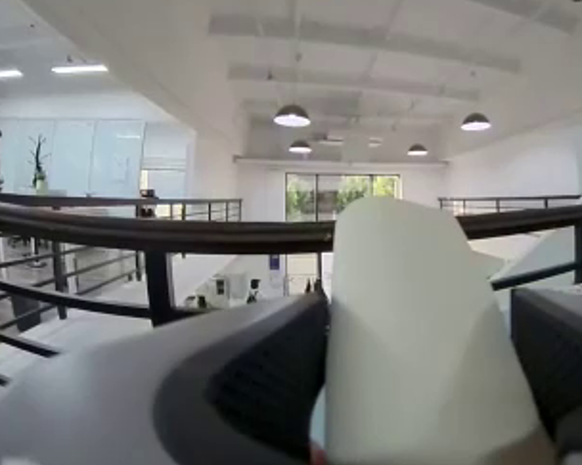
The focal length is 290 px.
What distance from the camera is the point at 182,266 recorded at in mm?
4384

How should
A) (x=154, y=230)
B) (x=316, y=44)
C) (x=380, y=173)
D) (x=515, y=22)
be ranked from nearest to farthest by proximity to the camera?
1. (x=154, y=230)
2. (x=515, y=22)
3. (x=316, y=44)
4. (x=380, y=173)

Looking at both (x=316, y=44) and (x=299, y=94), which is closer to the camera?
(x=316, y=44)

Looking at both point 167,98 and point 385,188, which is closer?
point 167,98

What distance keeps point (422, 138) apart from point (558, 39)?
13.039ft

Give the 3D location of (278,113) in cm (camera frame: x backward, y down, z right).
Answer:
(-380.0, -156.1, -23.7)

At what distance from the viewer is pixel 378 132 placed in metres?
6.272

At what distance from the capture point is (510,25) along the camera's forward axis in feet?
8.327

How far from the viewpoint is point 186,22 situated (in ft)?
11.496

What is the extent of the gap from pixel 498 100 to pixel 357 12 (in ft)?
11.277

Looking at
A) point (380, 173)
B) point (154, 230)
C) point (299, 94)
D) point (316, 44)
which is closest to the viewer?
point (154, 230)

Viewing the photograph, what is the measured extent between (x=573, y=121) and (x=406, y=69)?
3.081m

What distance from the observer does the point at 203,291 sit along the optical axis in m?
6.941

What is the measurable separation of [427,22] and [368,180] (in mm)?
3916

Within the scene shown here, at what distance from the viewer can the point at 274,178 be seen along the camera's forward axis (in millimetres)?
6739

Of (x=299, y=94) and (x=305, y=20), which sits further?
(x=299, y=94)

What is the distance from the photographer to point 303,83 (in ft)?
16.512

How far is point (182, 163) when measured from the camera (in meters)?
5.055

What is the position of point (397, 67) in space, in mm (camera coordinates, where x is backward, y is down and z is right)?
(-4287, -2897, 1713)

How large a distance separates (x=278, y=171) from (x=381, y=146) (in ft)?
8.129

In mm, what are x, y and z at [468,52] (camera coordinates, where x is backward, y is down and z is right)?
(-3474, -2956, 2752)

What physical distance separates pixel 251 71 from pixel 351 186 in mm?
3283

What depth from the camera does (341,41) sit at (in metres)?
3.725
